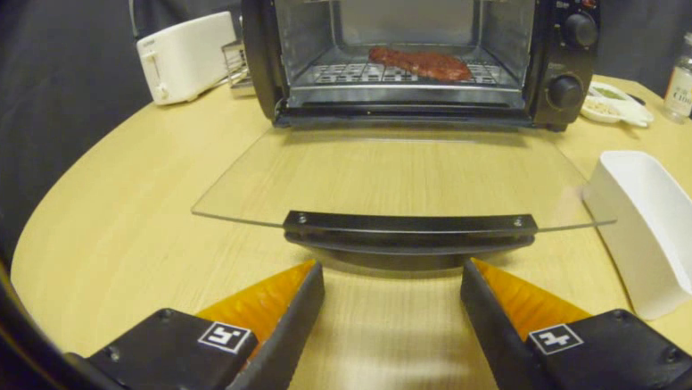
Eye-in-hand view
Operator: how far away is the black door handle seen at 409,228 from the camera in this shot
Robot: The depth is 5.5 in.
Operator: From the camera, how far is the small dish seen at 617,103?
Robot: 10.7 in.
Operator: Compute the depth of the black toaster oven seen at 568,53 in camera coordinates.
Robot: I'd say 6.9 in.
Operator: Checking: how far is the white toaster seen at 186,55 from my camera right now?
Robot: Maybe 15.7 in.
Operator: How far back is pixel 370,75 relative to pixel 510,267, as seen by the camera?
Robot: The gap is 5.6 in.
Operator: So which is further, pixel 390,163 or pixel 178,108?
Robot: The farther one is pixel 178,108.
